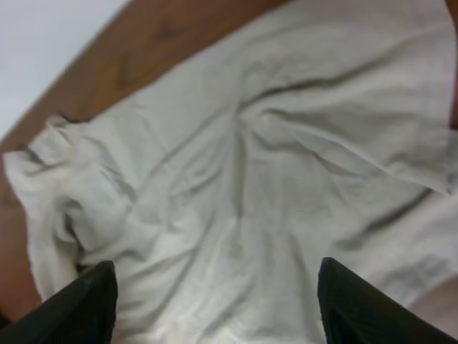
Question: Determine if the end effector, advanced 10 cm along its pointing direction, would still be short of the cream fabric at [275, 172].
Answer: Yep

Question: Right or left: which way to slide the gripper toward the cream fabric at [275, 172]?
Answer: right

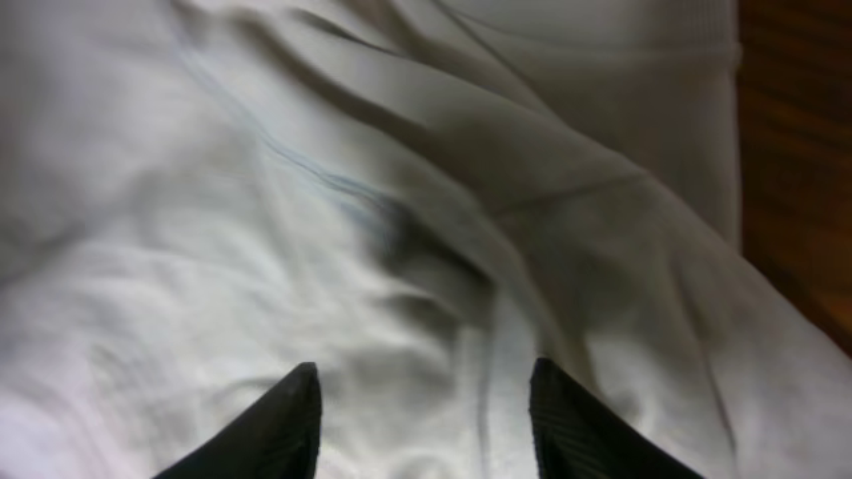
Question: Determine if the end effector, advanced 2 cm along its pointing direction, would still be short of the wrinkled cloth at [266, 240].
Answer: Yep

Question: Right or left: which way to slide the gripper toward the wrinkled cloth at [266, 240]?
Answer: left

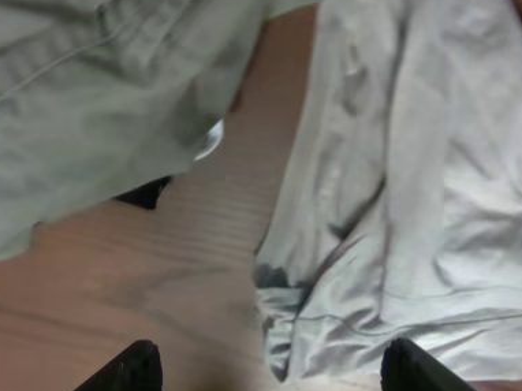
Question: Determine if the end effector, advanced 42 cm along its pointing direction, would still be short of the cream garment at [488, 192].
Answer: Nope

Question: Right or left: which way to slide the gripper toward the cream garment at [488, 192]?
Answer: right

